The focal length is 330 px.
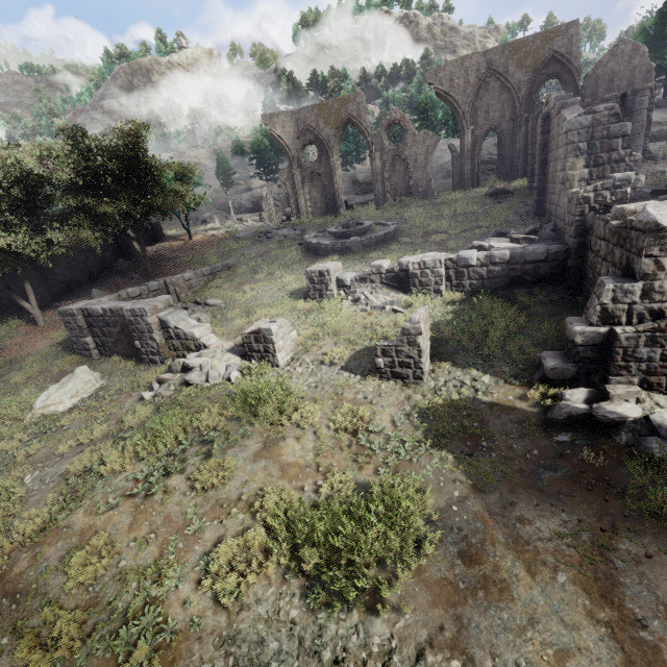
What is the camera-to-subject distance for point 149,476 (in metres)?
7.11

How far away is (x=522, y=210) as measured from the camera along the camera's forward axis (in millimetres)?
20094

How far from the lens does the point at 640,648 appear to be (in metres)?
4.17

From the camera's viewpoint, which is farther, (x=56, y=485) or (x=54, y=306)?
(x=54, y=306)

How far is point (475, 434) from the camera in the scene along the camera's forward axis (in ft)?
25.0

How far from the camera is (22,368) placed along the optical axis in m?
15.8

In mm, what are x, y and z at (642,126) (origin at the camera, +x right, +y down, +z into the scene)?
(17619, -11796, 19016)

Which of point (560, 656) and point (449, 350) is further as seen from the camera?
point (449, 350)

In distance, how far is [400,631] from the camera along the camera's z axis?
4785mm

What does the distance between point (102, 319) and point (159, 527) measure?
11.3 metres

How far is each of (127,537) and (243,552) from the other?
217cm

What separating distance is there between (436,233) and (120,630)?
20.7 metres

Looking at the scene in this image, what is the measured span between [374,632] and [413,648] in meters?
0.56

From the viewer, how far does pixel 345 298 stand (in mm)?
14328

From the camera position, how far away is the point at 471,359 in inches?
383

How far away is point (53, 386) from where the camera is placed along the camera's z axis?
12844mm

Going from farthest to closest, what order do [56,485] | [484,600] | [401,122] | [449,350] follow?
[401,122]
[449,350]
[56,485]
[484,600]

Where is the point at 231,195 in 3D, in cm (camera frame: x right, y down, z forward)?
(-1887, -2565, 6194)

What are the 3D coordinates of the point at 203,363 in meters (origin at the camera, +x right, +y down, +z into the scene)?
(-4.32, 0.99, 11.11)

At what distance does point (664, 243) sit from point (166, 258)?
31244 mm

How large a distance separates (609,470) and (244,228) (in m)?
33.4

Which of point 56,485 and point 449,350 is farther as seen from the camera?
point 449,350

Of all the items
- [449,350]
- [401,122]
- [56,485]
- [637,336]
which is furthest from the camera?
[401,122]
